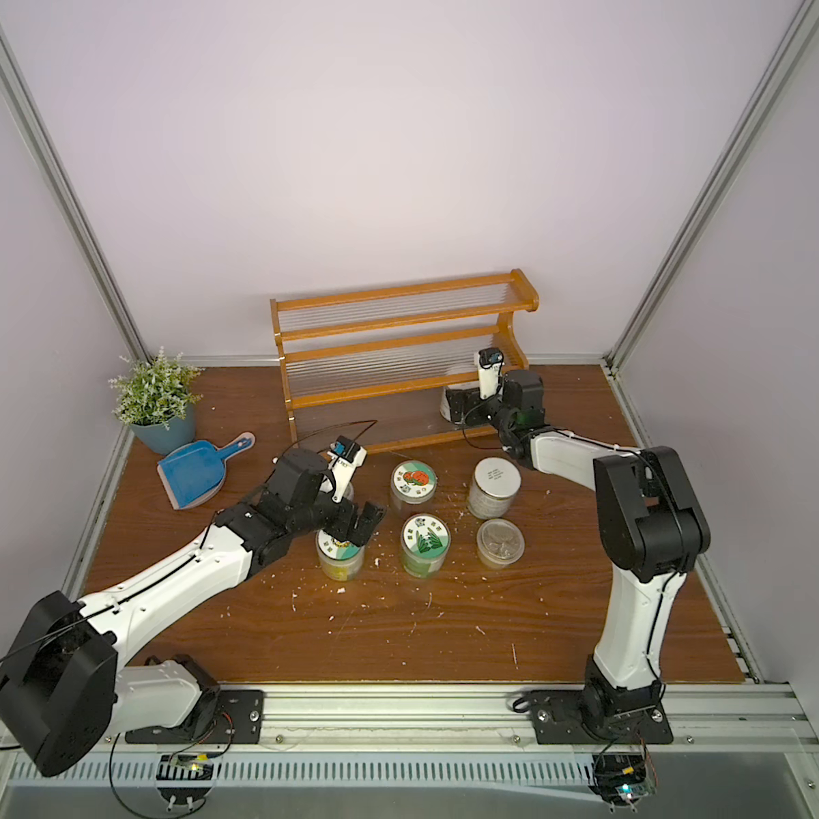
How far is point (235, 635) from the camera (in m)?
0.831
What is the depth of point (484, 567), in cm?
89.2
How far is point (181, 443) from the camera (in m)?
1.048
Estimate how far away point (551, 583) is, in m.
0.880
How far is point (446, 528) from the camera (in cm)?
85.7
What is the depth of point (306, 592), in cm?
87.6
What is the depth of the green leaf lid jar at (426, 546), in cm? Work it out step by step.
Edges: (426, 513), (426, 578)
Physical size ≈ 11.2 cm
Size in pixels = 578 - 513 = 65 px
Focal length ≈ 490 px
Depth = focal length * physical size / size in pixels = 490 * 11.2 / 65 = 84.4 cm
